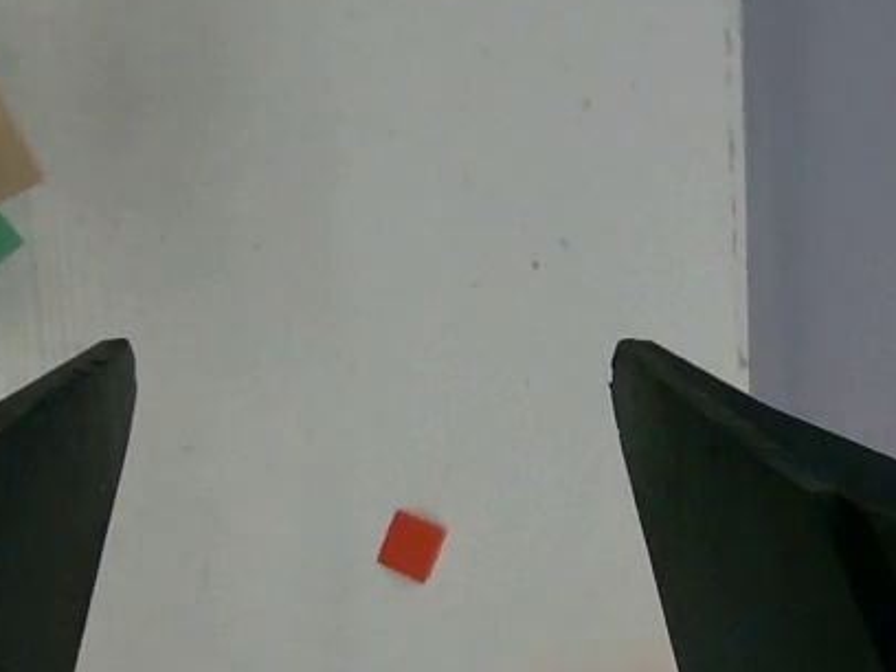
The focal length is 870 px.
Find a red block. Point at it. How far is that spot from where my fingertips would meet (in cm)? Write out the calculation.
Where the fingertips would meet: pixel (380, 335), depth ≈ 14.9 cm
Red block: pixel (411, 545), depth ≈ 46.9 cm
Ahead = object depth − fingertip depth = 46.9 − 14.9 = 32.0 cm
Right of the fingertips ≈ 1.4 cm
Down from the fingertips ≈ 15.3 cm
Straight-line distance = √(ahead² + right² + down²) = √(32.0² + 1.4² + 15.3²) = 35.5 cm
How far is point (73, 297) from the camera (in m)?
0.38
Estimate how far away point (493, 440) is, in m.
0.50
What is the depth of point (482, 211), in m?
0.50
